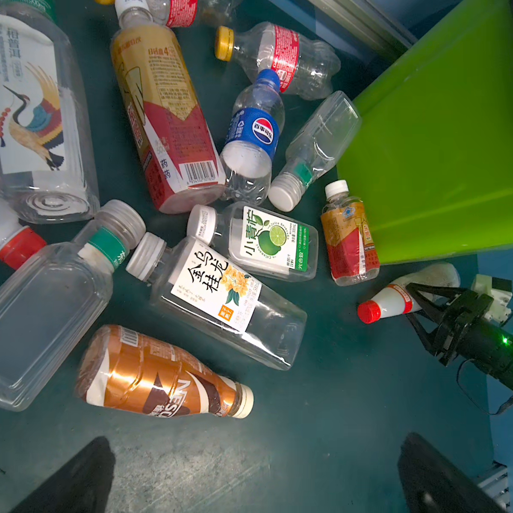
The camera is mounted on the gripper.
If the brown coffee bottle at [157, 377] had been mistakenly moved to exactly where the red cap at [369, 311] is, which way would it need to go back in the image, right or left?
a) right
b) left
b)
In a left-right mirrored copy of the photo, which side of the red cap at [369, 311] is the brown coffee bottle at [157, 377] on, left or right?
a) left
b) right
b)
